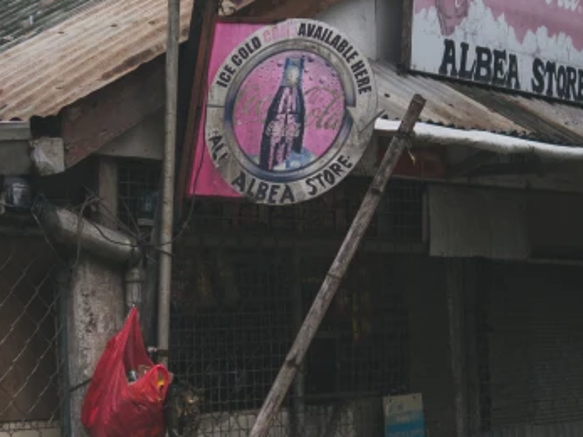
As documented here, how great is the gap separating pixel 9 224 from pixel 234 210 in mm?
1504

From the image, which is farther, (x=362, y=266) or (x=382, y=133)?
(x=362, y=266)

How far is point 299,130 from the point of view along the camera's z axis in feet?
21.5

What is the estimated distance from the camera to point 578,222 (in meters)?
10.4

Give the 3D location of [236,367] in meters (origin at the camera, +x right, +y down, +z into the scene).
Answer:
(-0.28, 0.76, 7.80)

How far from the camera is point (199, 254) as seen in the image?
7.50 metres

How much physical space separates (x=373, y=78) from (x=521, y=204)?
2.65 metres

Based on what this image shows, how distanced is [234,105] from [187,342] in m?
1.50

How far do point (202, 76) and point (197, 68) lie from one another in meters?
0.04

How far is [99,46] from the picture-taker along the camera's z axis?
670 cm

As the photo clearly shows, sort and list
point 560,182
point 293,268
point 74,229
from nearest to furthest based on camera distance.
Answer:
1. point 74,229
2. point 293,268
3. point 560,182

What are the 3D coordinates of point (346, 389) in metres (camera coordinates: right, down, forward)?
(0.31, 0.95, 8.49)

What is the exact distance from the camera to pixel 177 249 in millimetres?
7285

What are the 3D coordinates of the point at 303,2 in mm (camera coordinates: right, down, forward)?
(57, -1066, 7605)

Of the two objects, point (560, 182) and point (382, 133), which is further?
point (560, 182)

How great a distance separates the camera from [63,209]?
6187 mm

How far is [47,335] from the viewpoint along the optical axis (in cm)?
652

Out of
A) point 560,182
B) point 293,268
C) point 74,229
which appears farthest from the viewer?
point 560,182

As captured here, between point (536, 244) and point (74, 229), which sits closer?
point (74, 229)

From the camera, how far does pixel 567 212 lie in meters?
10.3

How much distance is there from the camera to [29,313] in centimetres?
646

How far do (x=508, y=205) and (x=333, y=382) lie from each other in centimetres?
156

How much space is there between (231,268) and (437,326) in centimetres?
201
